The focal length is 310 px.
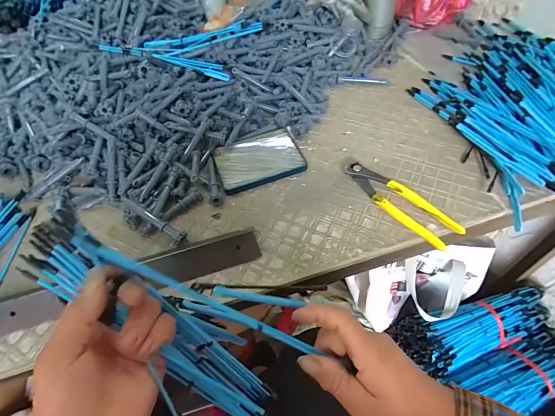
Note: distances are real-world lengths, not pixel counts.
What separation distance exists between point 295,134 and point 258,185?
4.40 inches

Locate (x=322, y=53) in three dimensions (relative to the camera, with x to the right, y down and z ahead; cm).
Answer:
(8.5, -29.1, 59.3)

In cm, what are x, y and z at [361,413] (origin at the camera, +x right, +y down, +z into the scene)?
(6.1, 14.8, 22.7)

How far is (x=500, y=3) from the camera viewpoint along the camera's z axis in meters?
0.623

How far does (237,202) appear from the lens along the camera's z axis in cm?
44.3

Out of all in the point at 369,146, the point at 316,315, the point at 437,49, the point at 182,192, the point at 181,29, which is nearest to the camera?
the point at 316,315

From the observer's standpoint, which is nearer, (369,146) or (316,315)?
(316,315)

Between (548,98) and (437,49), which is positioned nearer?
(548,98)

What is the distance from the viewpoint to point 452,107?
499 millimetres

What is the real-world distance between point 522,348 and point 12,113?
1.107 m

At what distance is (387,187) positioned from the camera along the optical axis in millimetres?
429

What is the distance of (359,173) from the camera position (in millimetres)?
439

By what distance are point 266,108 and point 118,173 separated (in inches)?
9.92

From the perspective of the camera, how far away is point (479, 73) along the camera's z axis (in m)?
0.518

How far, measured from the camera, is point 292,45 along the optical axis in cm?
59.0

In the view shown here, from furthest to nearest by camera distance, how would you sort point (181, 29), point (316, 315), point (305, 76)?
point (181, 29), point (305, 76), point (316, 315)

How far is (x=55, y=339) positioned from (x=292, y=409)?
71.0 centimetres

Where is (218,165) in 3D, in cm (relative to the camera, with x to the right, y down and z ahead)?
(-8.9, -6.4, 47.7)

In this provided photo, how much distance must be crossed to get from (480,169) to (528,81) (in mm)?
168

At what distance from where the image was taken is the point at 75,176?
1.616 ft

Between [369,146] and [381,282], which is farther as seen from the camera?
[381,282]

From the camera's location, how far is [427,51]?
2.075 feet

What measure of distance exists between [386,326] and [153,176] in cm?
66.7
